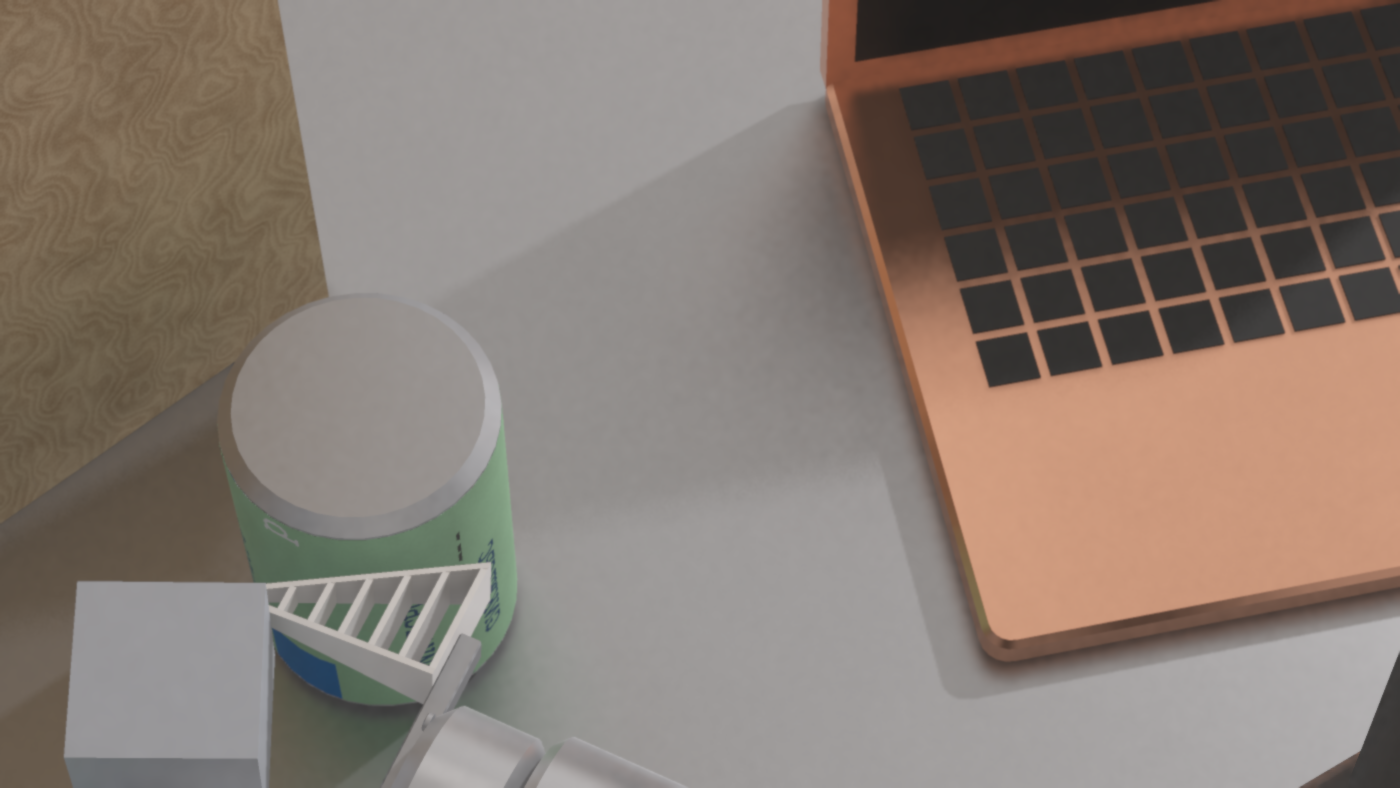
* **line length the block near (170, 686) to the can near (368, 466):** 3.5 inches
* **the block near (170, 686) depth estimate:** 29.4 inches
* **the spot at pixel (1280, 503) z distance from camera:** 36.1 inches
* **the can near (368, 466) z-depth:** 31.8 inches
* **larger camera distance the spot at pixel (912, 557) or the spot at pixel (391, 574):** the spot at pixel (912, 557)
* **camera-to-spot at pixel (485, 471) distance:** 32.0 inches
